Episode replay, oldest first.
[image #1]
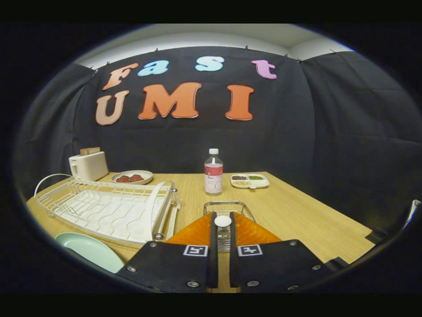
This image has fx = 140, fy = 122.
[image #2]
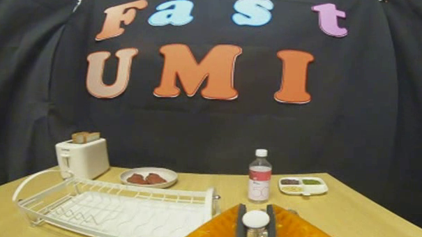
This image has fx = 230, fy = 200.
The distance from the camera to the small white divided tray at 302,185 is six hundred fifty-nine millimetres.
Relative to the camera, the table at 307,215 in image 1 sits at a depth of two hundred seventy-nine millimetres.
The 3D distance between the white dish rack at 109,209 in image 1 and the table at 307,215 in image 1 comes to five hundred thirty-five millimetres.
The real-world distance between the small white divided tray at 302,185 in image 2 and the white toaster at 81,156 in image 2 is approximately seven hundred twenty-nine millimetres.
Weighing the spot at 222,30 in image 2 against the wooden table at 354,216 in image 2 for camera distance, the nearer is the wooden table at 354,216 in image 2.
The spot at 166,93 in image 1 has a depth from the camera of six hundred eighty-one millimetres.
